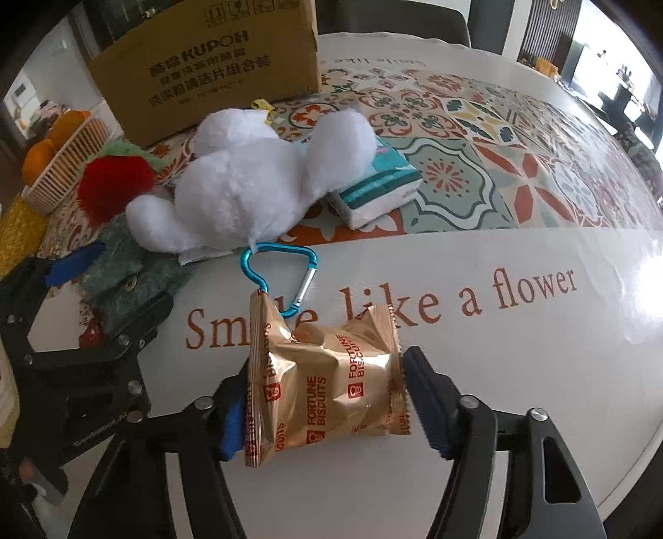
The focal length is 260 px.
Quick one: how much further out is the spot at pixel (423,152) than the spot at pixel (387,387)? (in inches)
3.2 inches.

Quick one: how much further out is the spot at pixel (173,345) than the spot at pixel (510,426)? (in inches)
2.7 inches.

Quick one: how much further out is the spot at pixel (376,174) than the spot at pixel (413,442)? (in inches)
1.1 inches.

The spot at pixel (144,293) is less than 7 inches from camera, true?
Yes.

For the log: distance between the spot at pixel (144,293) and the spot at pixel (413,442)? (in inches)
6.6 inches.

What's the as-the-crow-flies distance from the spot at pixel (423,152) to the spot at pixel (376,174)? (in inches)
3.2 inches.

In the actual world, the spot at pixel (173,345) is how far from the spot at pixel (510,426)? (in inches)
6.8 inches.

